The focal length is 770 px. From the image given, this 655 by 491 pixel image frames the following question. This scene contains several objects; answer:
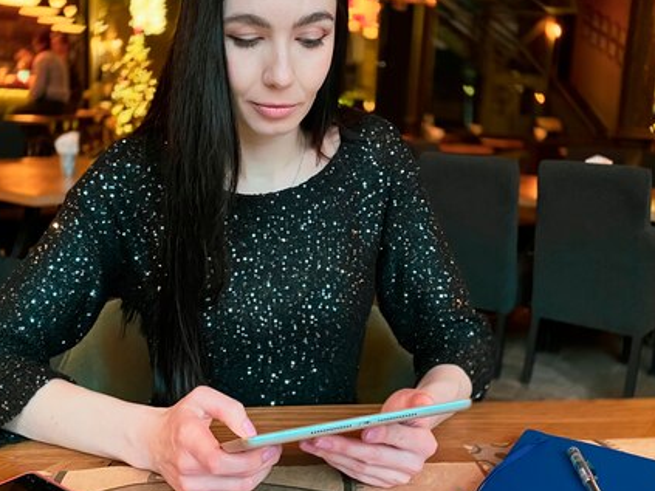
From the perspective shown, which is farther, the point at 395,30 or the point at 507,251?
the point at 395,30

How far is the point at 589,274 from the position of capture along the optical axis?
322cm

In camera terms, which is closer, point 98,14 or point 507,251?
point 507,251

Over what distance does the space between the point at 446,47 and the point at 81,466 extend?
1170 cm

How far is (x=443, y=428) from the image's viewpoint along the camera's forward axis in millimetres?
1035

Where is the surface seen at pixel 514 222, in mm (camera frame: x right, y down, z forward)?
(809, -101, 3339)

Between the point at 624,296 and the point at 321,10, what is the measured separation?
2.48 metres

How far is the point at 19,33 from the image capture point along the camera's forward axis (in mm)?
8137

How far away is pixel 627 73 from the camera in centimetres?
618

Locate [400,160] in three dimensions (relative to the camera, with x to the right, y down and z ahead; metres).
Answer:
(0.13, -0.15, 1.35)

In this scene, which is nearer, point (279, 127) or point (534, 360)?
point (279, 127)

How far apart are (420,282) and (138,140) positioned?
1.69 ft

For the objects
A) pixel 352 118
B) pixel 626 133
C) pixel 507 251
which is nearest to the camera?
pixel 352 118

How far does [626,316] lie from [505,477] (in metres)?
2.52

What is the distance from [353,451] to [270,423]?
175 millimetres

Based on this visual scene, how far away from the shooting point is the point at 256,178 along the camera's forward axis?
1229mm

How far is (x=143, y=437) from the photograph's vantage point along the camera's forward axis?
0.88 m

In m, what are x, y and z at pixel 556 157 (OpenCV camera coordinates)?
(2.69, -1.04, 9.08)

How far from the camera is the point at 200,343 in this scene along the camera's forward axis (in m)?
1.19

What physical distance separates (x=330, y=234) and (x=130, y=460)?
51 centimetres

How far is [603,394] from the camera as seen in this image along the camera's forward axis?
11.0ft

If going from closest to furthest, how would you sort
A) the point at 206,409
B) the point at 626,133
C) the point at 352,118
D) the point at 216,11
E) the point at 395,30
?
1. the point at 206,409
2. the point at 216,11
3. the point at 352,118
4. the point at 626,133
5. the point at 395,30

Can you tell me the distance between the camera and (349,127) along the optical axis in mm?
1347
